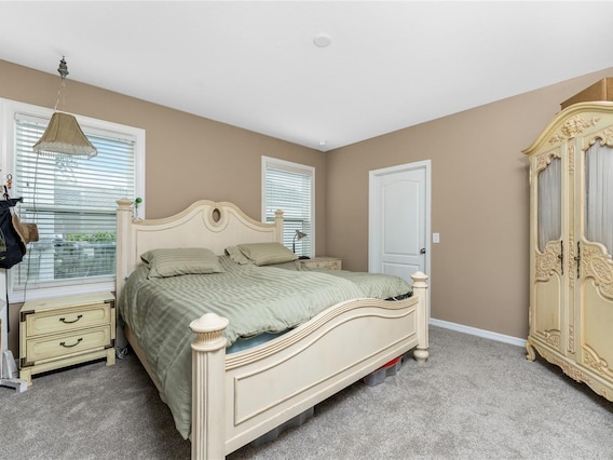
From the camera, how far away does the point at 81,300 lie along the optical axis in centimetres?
240

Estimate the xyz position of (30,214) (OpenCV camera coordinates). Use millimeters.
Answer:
(-2300, -131, 2473)

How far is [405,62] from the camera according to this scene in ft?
7.46

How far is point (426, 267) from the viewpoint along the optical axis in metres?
3.54

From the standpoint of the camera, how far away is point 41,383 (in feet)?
7.09

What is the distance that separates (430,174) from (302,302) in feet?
8.46

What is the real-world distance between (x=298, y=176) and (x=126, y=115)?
230 cm

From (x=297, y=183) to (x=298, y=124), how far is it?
103 centimetres

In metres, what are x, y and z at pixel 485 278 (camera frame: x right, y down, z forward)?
(1.88, 0.51, 3.04)

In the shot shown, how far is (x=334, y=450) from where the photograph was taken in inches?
58.8

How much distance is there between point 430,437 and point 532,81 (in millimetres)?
2947

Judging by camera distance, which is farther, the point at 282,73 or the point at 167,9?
the point at 282,73

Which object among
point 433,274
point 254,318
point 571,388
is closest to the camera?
point 254,318

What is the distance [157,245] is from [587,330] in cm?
355

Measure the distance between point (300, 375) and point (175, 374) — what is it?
62 centimetres

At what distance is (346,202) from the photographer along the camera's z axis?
4471 mm

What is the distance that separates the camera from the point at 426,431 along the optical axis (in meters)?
1.63

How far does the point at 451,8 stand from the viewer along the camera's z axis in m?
1.71

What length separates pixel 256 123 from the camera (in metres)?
3.62

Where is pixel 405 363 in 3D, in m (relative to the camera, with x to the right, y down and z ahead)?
(0.84, 1.13, 2.47)

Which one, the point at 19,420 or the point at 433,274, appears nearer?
the point at 19,420

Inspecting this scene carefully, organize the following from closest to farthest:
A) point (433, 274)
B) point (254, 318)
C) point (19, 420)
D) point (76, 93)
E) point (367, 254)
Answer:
point (254, 318)
point (19, 420)
point (76, 93)
point (433, 274)
point (367, 254)
